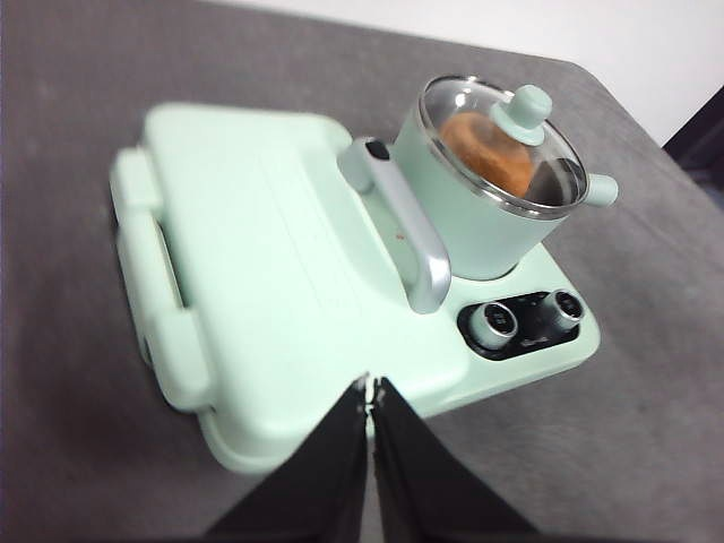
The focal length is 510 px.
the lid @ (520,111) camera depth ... 39.5 centimetres
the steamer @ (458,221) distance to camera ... 39.0 centimetres
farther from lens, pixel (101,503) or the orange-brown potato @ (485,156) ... The orange-brown potato @ (485,156)
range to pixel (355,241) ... 36.8 centimetres
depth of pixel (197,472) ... 31.9 centimetres
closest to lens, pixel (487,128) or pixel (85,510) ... Pixel (85,510)
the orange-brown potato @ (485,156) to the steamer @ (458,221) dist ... 7.3 centimetres
